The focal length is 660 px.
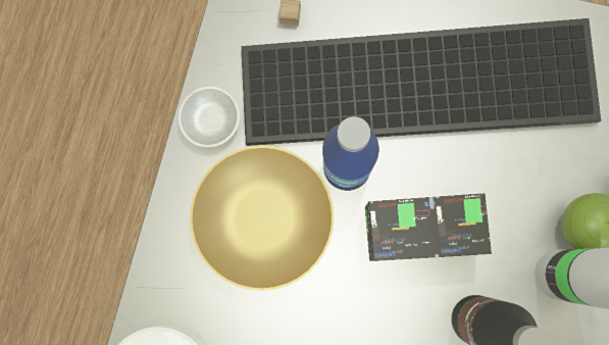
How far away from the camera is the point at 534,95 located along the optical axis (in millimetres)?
822

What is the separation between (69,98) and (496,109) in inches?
46.31

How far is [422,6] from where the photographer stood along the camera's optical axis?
2.820 ft

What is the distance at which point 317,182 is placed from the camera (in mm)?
802

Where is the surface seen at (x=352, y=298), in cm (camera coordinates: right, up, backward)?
(5.9, -15.5, -81.5)

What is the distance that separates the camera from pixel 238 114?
82.7 cm

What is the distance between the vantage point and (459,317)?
0.760 m

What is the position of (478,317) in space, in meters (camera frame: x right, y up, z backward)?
(0.175, -0.147, -0.676)

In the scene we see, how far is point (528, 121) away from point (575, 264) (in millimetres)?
205

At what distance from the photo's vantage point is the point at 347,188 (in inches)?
31.59

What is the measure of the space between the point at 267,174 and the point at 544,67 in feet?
1.192

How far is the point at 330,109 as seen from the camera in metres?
0.829

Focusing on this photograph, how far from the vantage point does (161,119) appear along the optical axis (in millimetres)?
1630

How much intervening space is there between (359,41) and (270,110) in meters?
0.143
